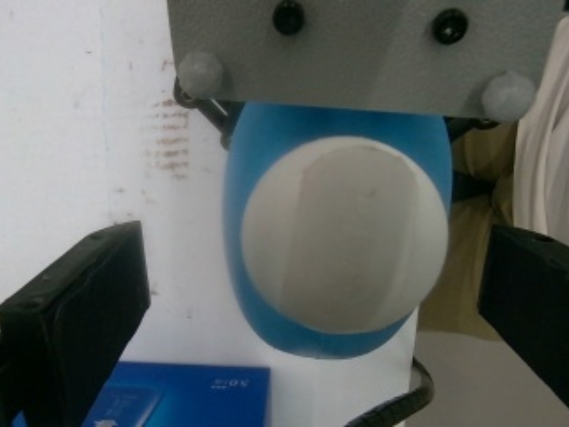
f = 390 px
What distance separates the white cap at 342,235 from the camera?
Approx. 7.5cm

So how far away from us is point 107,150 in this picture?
Approx. 35.2cm

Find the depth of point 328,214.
Approx. 7.5cm

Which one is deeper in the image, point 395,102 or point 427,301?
Point 427,301

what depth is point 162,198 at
Approx. 35.8cm

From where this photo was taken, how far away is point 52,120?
Approx. 34.9cm

